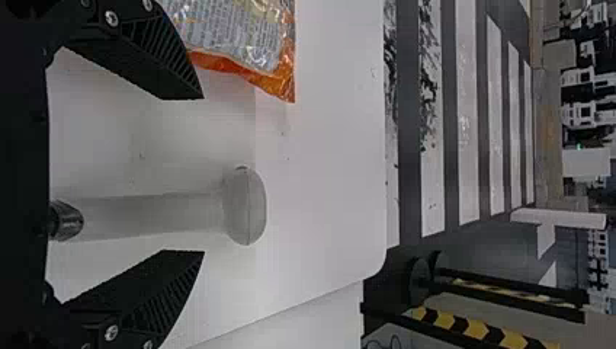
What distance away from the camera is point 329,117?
432 millimetres

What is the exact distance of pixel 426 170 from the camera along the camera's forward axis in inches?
91.92

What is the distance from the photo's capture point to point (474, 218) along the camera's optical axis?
10.081ft

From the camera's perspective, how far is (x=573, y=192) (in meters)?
7.335

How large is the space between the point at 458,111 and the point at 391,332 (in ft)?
6.407

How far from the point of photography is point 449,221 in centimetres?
263.5

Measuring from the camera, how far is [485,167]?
334.6cm

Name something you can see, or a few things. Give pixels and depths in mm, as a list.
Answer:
- orange bag (240, 37): 266 mm
- scanner (166, 213): 253 mm

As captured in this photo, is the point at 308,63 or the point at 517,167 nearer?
the point at 308,63

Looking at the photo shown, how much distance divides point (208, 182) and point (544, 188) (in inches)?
260.56

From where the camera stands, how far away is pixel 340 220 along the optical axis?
17.44 inches

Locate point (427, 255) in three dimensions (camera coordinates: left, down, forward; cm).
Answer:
(-85.0, 60.7, 232.8)

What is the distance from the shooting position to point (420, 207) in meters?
2.261

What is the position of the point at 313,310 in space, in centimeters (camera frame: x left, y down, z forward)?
(0.0, 19.7, 45.0)

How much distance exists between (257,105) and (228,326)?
232 millimetres

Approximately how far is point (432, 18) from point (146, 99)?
2.704 meters

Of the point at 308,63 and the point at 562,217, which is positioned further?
the point at 562,217

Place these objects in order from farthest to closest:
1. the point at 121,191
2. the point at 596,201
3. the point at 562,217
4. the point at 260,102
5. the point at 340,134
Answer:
1. the point at 596,201
2. the point at 562,217
3. the point at 340,134
4. the point at 260,102
5. the point at 121,191
